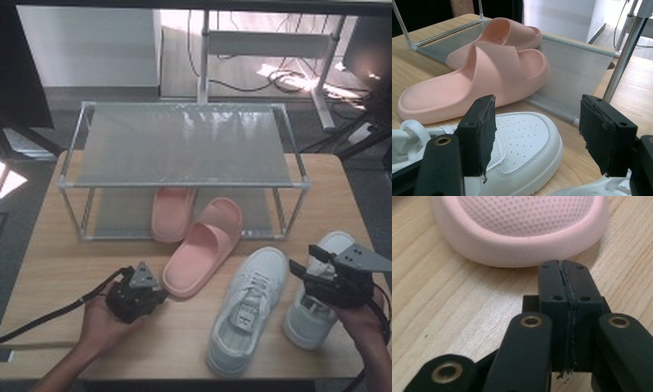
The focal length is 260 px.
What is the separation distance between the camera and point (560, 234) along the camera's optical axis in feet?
0.359

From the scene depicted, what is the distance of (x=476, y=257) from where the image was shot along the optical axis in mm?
118

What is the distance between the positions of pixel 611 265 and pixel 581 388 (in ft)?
0.207

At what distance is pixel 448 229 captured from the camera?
0.389 ft

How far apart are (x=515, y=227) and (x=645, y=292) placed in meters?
0.072

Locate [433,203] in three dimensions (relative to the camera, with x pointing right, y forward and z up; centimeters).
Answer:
(-4.1, 12.2, 4.2)

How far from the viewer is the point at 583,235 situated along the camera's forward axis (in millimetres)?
112

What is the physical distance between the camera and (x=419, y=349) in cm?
11.9

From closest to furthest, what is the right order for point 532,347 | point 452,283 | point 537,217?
1. point 532,347
2. point 537,217
3. point 452,283

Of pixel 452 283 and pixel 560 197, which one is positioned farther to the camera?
pixel 452 283

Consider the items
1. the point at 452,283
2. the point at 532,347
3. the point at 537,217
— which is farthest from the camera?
the point at 452,283

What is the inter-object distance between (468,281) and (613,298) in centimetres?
7.2

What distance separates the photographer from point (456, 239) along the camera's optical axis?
0.382 feet

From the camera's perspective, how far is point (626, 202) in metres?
0.145

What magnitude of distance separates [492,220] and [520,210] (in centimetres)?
1.3

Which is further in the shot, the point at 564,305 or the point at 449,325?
the point at 449,325

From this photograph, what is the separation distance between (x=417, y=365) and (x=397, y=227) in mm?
76

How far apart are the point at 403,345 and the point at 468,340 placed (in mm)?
29

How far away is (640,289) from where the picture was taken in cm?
12.5

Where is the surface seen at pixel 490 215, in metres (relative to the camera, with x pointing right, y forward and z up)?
(-0.013, 0.108, 0.033)

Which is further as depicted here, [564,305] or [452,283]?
[452,283]

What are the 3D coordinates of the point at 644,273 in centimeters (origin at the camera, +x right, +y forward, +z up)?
(6.3, 12.8, 1.0)

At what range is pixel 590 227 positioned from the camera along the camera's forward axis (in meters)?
0.112
